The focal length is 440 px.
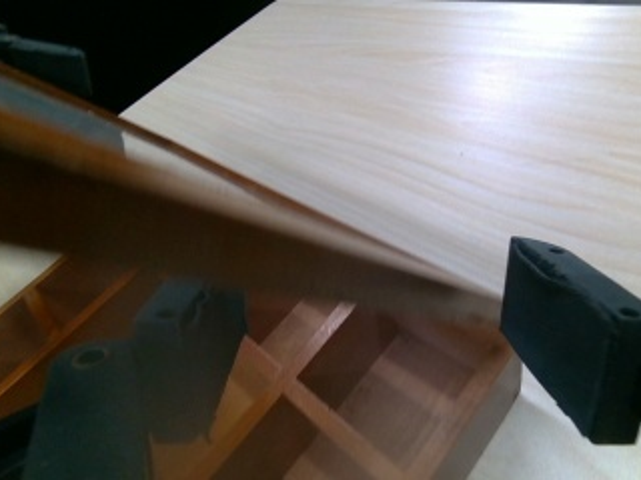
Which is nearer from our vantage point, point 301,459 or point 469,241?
point 301,459

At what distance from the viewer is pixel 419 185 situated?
0.30 meters

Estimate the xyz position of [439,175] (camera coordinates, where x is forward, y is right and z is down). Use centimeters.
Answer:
(29.6, 8.2, -4.5)

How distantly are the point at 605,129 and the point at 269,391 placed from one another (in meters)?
0.26

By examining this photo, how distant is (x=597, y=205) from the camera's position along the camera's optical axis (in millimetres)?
240

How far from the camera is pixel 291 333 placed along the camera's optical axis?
10.05 inches

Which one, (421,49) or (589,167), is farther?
(421,49)

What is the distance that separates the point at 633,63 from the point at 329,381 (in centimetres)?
31.3

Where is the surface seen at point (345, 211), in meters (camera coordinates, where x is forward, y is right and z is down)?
(0.304, 0.018, -0.020)

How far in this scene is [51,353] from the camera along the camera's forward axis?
232mm

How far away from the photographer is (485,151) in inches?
11.68

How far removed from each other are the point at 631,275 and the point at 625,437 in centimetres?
17.6

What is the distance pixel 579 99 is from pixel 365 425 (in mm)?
264

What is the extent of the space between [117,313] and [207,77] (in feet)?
1.24

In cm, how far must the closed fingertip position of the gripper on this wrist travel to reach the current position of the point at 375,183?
20.8

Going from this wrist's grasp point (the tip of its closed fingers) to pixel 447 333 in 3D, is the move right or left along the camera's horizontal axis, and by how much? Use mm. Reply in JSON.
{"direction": "right", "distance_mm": 47}

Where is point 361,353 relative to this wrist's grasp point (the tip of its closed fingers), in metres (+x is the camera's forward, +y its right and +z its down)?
(0.097, 0.007, 0.048)

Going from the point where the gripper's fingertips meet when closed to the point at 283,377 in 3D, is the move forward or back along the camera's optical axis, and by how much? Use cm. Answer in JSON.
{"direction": "forward", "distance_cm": 6.4}

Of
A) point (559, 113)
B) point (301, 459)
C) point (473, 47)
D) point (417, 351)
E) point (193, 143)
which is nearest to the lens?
point (301, 459)

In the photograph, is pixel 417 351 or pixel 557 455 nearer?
pixel 557 455

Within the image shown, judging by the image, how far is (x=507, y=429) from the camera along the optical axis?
18.5 centimetres

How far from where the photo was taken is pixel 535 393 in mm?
190

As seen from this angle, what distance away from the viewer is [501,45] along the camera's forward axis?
37.3 cm

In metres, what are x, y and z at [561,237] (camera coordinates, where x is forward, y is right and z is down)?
(0.235, 0.133, -0.002)

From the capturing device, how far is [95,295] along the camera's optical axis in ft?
0.97

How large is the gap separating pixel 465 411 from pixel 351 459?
0.04 metres

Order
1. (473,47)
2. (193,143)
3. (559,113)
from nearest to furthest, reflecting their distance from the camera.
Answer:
(559,113), (473,47), (193,143)
